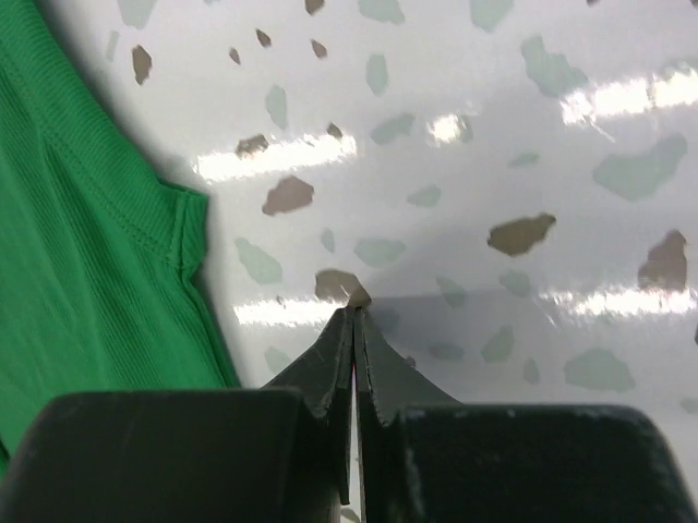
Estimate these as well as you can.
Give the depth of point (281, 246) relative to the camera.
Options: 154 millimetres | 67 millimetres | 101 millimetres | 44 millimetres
154 millimetres
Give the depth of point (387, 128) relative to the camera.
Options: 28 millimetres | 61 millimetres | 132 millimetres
132 millimetres
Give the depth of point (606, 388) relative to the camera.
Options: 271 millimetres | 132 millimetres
132 millimetres
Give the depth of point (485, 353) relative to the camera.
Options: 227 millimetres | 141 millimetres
141 millimetres
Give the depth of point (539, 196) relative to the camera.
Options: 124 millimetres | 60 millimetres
124 millimetres
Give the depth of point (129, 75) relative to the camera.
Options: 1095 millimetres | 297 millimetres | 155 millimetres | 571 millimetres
155 millimetres
